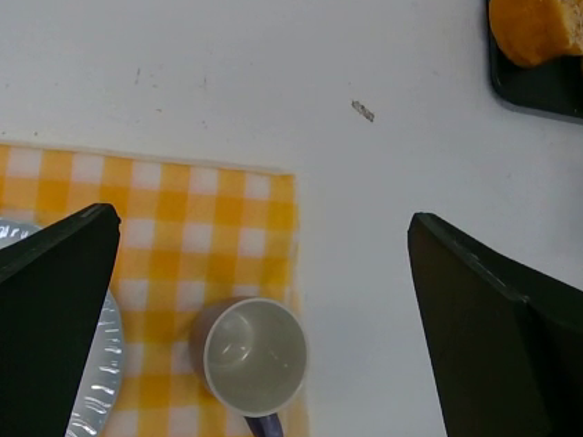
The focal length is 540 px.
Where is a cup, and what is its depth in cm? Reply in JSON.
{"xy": [250, 353], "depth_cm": 44.6}
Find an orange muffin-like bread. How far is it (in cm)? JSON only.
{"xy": [545, 8], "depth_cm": 60.0}
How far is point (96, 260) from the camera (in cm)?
13.5
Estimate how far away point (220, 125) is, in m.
0.524
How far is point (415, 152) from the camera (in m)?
0.602
